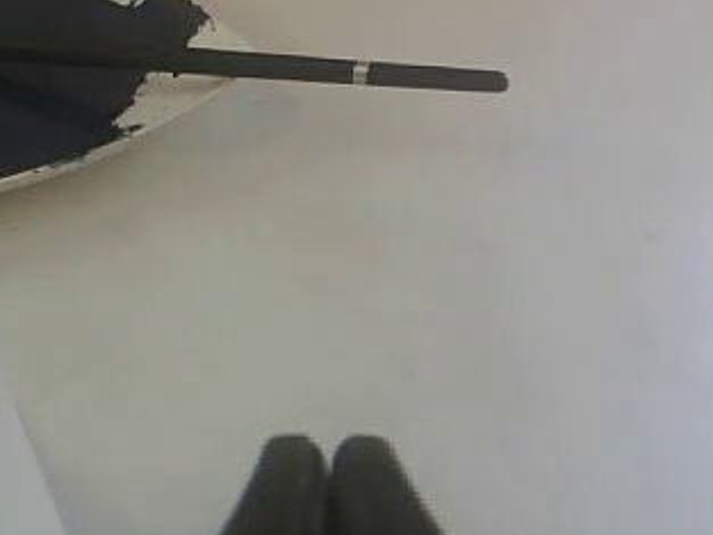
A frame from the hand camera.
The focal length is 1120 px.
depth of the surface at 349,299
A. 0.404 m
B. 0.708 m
A
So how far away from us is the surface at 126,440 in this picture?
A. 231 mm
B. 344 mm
B
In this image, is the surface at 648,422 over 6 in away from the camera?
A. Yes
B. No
A
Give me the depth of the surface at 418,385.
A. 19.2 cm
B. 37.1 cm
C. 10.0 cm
B
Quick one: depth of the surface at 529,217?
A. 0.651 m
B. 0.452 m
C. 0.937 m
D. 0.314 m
B
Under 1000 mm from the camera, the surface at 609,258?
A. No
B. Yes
B
